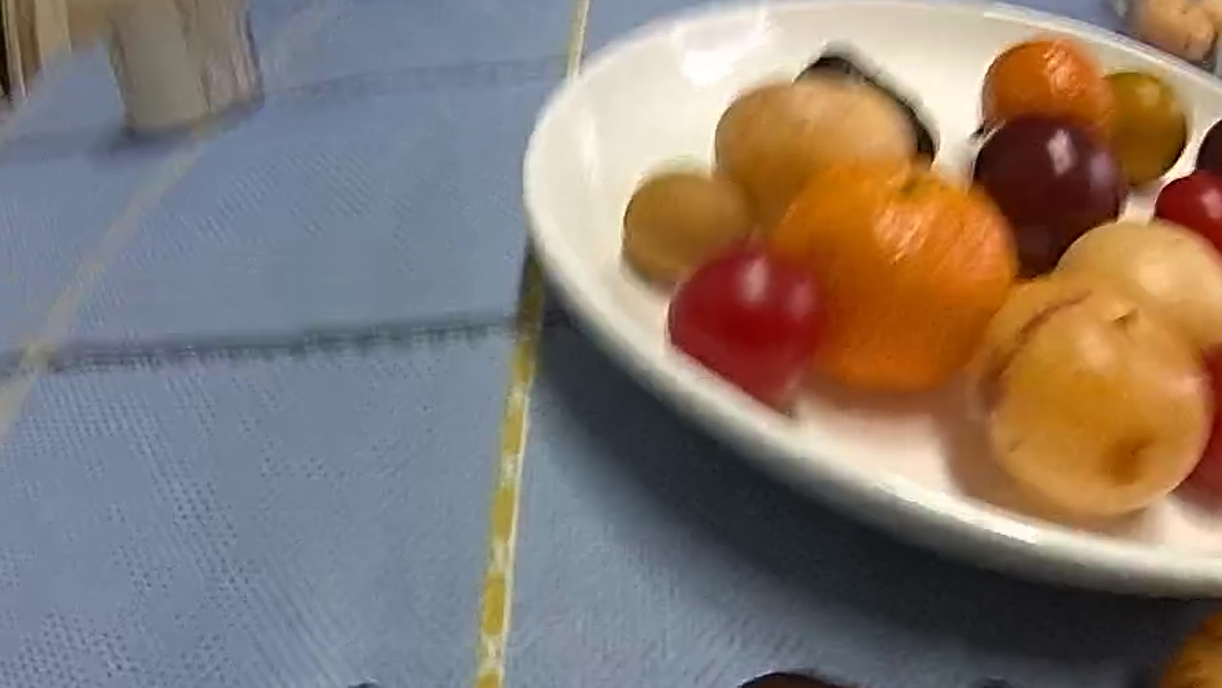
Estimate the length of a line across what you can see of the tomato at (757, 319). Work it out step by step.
Real span ≈ 2.5 cm
Endpoints: (686, 278), (815, 353)
Span in pixels = √((815 − 686)² + (353 − 278)²) = 149 px
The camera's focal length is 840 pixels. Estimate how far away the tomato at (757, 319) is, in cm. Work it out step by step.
Depth = focal length × real span ÷ span in pixels = 840 × 2.5 ÷ 149 = 14.1 cm
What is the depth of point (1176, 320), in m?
0.149
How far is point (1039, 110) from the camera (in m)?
0.197
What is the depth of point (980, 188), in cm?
18.6
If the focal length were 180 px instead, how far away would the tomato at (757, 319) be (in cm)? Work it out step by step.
Depth = focal length × real span ÷ span in pixels = 180 × 2.5 ÷ 149 = 3.0 cm
